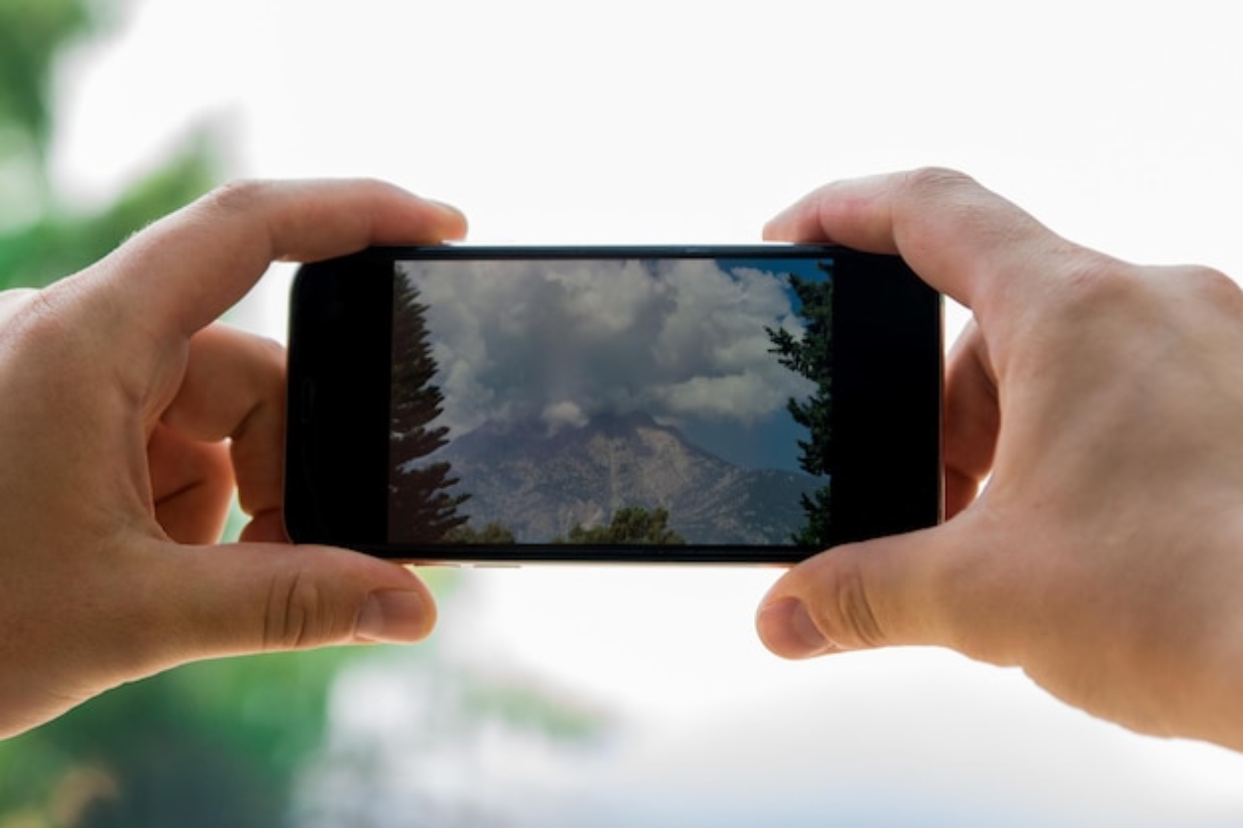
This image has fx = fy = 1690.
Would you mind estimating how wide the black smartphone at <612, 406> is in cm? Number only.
6.6
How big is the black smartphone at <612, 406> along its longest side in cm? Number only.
13.9
